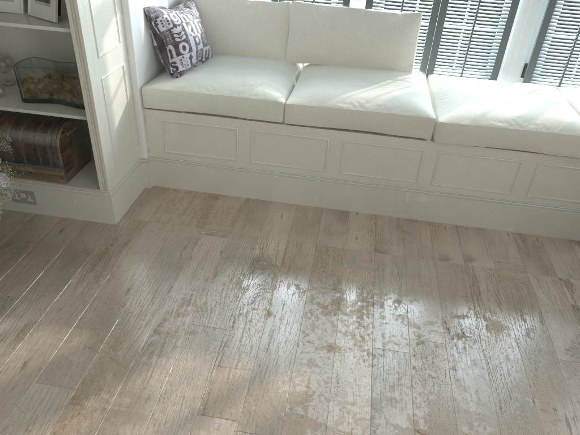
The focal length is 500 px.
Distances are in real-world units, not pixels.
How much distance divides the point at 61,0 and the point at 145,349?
1.74 metres

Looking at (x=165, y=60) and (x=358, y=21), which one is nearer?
(x=165, y=60)

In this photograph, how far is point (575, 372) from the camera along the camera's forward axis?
2.01 meters

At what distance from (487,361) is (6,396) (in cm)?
183

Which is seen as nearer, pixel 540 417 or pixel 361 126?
pixel 540 417

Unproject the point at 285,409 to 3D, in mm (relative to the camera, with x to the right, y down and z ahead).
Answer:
(-17, 688, 1802)

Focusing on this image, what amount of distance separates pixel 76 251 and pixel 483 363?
1.94m

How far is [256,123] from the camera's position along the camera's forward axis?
2.71m

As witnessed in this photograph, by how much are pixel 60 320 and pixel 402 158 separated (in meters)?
1.83

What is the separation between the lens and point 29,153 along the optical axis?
255 cm

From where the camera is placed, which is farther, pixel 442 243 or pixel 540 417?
pixel 442 243

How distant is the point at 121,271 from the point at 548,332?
1.95 meters

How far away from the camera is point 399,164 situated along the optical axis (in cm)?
271

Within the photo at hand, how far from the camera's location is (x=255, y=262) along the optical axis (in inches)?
97.4

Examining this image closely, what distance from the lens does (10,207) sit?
272 centimetres

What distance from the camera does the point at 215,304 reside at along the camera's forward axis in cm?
222

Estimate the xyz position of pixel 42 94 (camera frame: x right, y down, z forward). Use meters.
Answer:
(-1.23, -0.61, 2.49)

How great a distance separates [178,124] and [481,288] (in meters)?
1.80

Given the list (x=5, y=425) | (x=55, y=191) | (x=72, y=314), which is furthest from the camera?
(x=55, y=191)

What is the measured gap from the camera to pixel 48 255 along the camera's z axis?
244 cm

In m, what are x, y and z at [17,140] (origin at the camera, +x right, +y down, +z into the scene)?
(-1.37, -0.39, 2.52)

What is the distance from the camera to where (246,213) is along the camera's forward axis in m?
2.83

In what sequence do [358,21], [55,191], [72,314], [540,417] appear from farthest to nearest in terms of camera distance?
[358,21]
[55,191]
[72,314]
[540,417]
